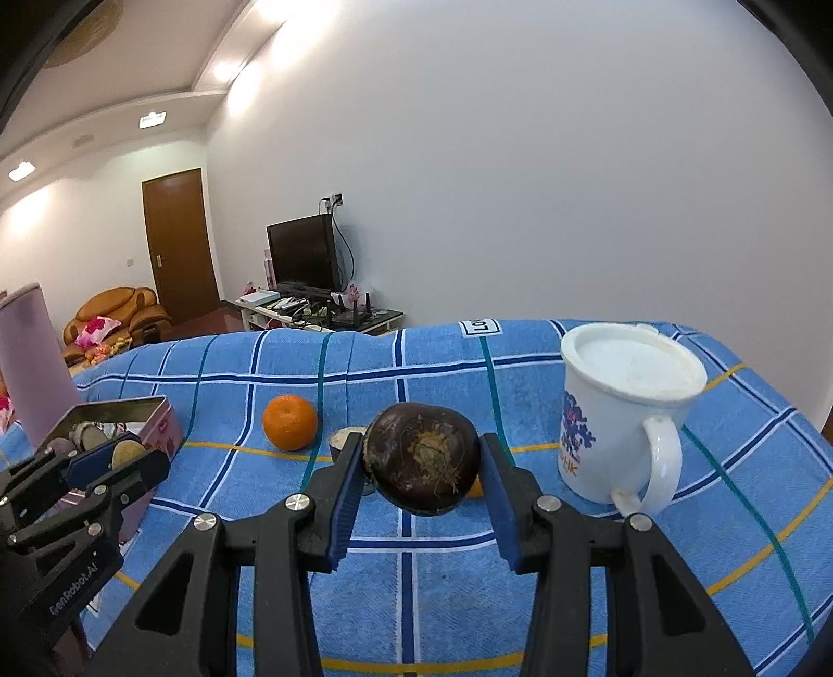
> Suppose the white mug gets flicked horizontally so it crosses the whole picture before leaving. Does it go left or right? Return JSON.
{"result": "left"}
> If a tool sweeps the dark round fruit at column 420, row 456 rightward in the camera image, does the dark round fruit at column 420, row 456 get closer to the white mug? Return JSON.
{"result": "yes"}
